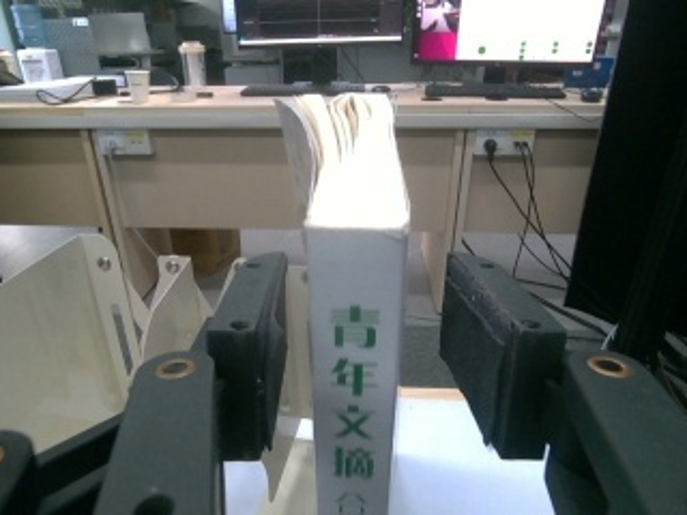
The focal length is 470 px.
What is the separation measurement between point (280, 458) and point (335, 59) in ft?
5.63

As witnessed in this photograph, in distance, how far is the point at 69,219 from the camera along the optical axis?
62.84 inches

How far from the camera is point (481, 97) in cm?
151.0

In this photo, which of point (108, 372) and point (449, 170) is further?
point (449, 170)

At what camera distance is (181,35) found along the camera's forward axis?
414.4cm

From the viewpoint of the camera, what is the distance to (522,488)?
1.096 feet

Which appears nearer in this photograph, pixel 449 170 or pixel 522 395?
pixel 522 395

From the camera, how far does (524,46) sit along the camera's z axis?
1606 mm

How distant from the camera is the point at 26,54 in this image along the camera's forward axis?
339.3cm

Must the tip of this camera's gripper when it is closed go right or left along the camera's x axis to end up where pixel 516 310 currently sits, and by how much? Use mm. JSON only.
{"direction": "right", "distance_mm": 24}

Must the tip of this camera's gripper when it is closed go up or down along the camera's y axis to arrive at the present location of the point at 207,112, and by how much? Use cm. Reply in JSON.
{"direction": "up", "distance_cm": 44.7}

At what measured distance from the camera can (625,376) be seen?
0.216 feet

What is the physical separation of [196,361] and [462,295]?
51 mm

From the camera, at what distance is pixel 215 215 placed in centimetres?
156.7

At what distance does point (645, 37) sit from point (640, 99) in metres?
0.13

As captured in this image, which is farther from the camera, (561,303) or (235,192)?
(561,303)

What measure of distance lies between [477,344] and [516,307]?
10 mm

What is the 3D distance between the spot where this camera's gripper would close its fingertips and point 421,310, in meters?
1.68

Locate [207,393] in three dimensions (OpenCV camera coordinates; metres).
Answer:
(-0.018, 0.018, 0.062)

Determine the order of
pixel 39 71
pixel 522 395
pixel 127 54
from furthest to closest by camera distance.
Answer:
pixel 127 54, pixel 39 71, pixel 522 395

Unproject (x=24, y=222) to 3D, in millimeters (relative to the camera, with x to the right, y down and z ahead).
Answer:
(-1134, -126, 1605)

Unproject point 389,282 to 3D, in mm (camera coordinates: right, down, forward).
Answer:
(8, 4, 80)

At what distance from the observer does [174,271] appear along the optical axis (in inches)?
12.36

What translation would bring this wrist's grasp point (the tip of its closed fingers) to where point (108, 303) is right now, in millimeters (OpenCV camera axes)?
(-172, 26, 213)

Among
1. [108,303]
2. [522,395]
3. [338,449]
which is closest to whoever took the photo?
[522,395]

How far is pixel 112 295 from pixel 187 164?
1.25m

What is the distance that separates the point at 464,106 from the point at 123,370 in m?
1.29
